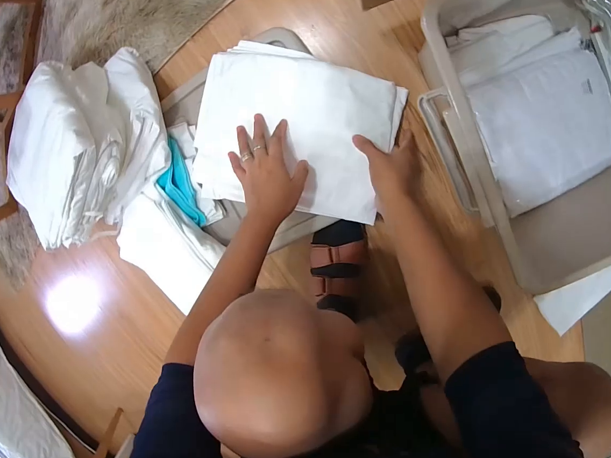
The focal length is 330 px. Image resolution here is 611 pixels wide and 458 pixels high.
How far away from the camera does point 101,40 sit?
19.40 inches

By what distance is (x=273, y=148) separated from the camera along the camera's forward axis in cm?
43.9

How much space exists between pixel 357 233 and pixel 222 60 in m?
0.36

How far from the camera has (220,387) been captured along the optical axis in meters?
0.20

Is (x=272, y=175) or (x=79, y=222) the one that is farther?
(x=79, y=222)

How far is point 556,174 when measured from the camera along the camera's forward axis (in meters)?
0.38

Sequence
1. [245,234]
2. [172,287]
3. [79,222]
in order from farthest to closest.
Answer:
[172,287] → [79,222] → [245,234]

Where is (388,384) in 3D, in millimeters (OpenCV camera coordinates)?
(139, 264, 507)

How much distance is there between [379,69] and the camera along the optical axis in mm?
461

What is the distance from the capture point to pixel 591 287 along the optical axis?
488mm

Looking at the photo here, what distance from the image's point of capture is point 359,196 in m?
0.47

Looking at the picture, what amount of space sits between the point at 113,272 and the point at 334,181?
2.059 ft

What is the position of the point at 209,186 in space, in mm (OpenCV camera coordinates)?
(-152, -68, 508)

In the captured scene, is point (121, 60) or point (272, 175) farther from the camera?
point (121, 60)

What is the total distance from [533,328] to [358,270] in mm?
420

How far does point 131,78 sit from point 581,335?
106.2cm

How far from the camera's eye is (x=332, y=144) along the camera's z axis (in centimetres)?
46.5

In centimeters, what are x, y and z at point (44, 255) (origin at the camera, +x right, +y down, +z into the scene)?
(-80.1, 6.8, 77.6)

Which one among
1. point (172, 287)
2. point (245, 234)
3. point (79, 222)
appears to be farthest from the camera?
point (172, 287)

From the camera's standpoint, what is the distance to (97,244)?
2.333 ft

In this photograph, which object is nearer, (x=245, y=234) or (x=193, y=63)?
(x=245, y=234)

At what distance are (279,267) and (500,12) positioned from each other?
0.59m

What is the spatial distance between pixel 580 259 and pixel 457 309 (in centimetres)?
21.6
